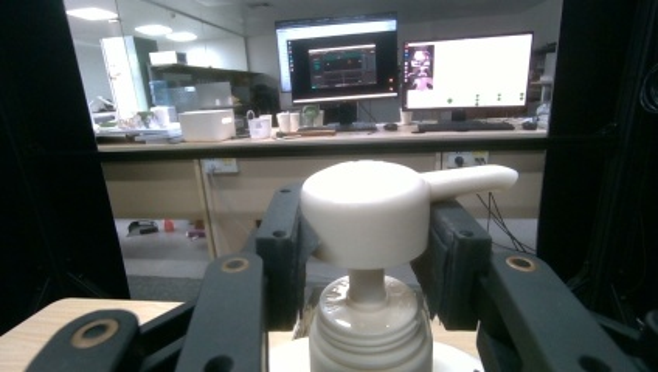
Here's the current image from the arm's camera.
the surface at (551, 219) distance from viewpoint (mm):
1192
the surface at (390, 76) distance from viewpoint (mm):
1897
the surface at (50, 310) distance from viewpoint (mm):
575
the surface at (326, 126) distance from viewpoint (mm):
2021
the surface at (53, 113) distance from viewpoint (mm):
1197
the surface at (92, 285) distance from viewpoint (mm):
1381
